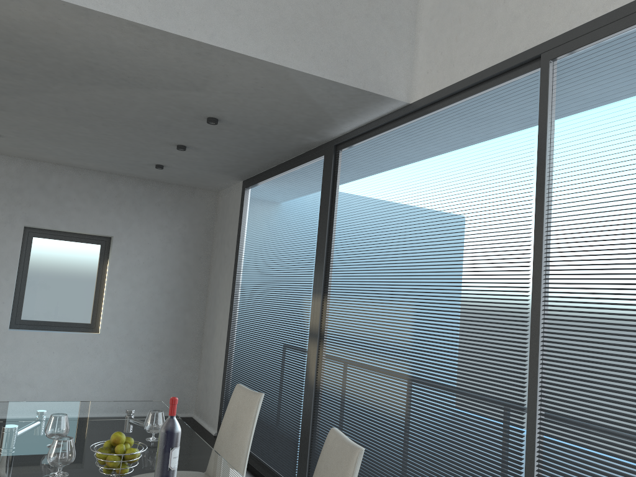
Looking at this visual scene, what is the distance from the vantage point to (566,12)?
94.3 inches

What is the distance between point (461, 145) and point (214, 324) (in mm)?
4113

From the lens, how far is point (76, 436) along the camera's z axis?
101 inches

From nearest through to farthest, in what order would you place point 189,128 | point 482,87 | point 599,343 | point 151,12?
1. point 599,343
2. point 151,12
3. point 482,87
4. point 189,128

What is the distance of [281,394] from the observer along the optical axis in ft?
14.6

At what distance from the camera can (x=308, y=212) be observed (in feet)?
14.7

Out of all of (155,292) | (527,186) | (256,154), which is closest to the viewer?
(527,186)

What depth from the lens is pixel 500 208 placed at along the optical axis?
104 inches

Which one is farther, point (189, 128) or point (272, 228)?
point (272, 228)

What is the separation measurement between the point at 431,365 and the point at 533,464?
0.77 m

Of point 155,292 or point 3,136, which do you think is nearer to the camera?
point 3,136

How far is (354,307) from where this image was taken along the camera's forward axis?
12.1 feet

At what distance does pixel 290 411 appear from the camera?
14.0 ft

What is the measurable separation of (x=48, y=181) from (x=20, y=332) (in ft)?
5.33

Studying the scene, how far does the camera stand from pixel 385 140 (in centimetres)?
361

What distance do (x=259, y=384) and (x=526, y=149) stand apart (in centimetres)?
326

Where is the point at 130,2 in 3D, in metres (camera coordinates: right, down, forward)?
(-0.89, -1.12, 2.62)

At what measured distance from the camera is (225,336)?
5870 mm

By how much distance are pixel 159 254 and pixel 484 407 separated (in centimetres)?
474

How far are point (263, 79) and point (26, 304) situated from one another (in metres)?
4.30

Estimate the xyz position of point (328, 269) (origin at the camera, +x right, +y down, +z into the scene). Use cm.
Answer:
(8, 23, 407)

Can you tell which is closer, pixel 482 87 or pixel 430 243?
pixel 482 87

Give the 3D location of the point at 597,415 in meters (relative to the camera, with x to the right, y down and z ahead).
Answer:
(1.03, 0.65, 2.02)
